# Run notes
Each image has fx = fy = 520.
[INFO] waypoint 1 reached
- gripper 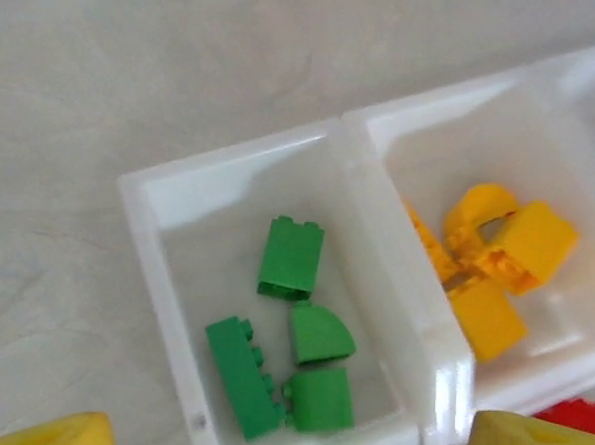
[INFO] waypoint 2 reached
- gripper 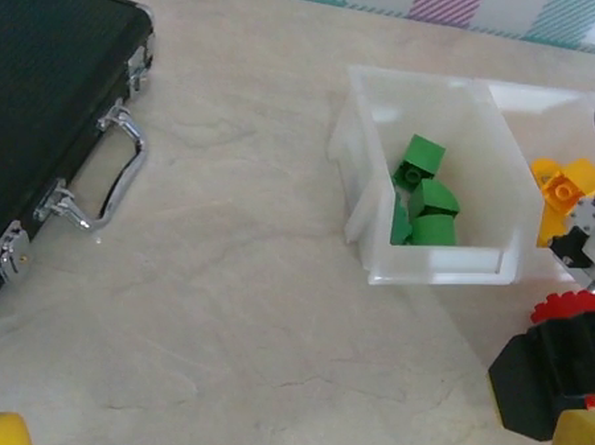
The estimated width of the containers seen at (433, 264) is 152 mm.
